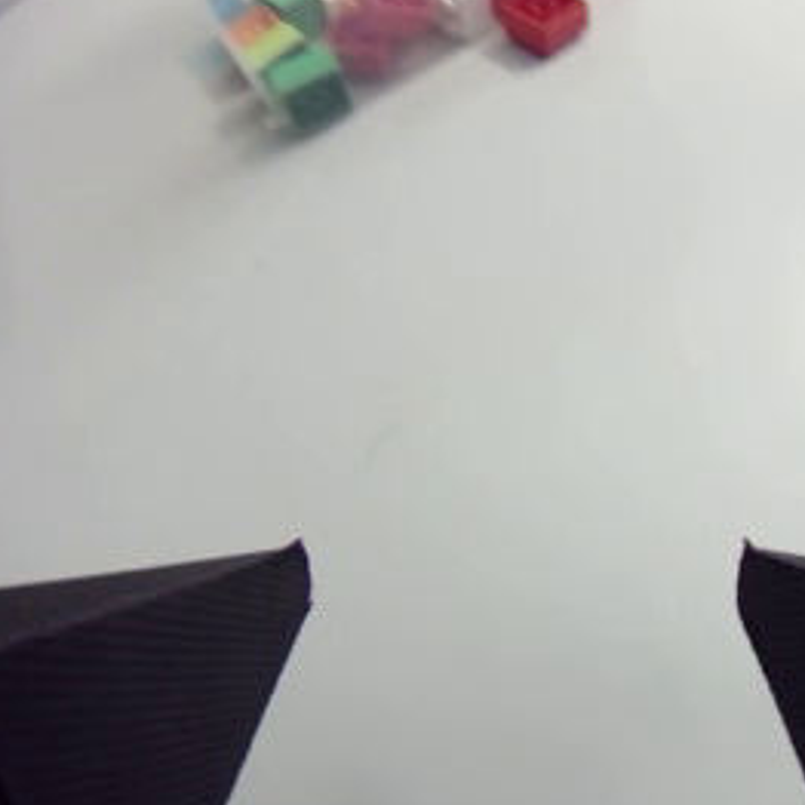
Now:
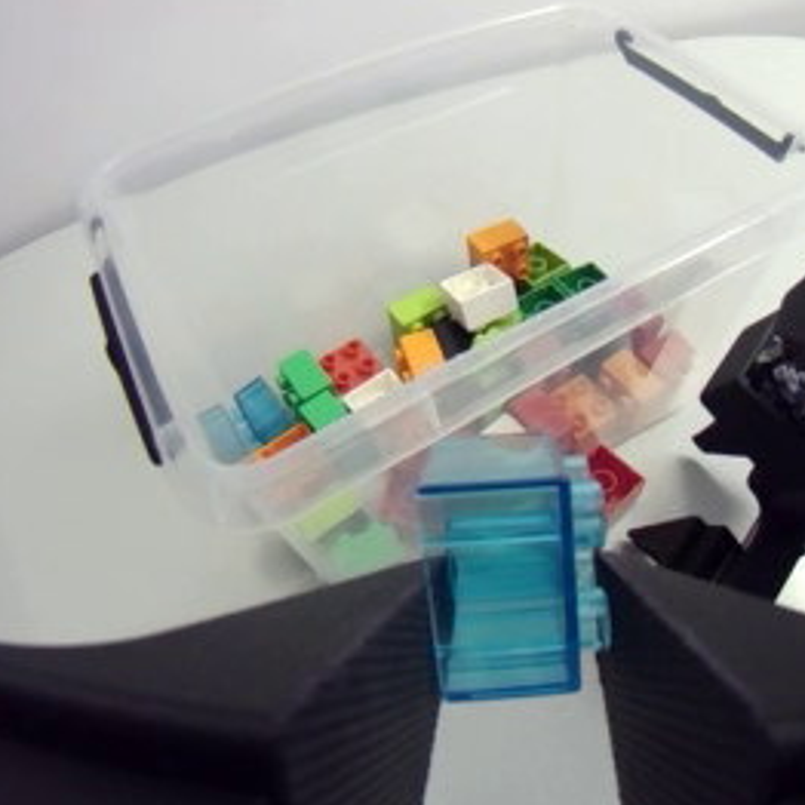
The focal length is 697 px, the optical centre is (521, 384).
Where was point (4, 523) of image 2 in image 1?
[1, 167]
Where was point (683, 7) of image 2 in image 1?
out of view
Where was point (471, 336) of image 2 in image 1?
out of view
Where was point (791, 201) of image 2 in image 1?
out of view
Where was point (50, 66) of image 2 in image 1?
out of view
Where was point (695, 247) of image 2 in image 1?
out of view
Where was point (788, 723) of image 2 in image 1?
on the gripper
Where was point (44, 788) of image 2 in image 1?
on the gripper
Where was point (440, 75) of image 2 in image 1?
out of view
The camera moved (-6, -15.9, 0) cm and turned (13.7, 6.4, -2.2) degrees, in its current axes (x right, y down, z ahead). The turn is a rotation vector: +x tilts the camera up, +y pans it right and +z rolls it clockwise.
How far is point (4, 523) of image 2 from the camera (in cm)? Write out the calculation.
In image 1: (1, 167)
Lens distortion: too large to triangulate
Estimated depth ≈ 33.2 cm
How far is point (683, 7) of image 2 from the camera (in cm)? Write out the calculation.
In image 1: out of view, so can't triangulate
Estimated depth ≈ 68.5 cm
